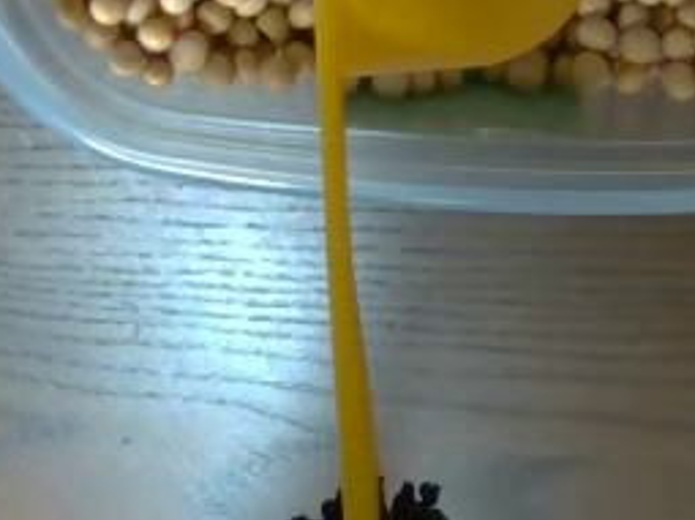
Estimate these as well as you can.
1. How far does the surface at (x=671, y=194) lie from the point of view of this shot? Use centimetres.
The surface at (x=671, y=194) sits about 15.0 centimetres away.
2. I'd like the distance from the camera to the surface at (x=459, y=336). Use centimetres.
Close to 25.8 centimetres.
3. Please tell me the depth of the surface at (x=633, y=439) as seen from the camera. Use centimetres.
Depth: 27.3 centimetres.
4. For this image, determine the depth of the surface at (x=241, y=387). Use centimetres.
Somewhere near 27.3 centimetres.
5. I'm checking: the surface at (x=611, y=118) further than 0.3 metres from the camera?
no
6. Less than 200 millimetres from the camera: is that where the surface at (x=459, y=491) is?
no
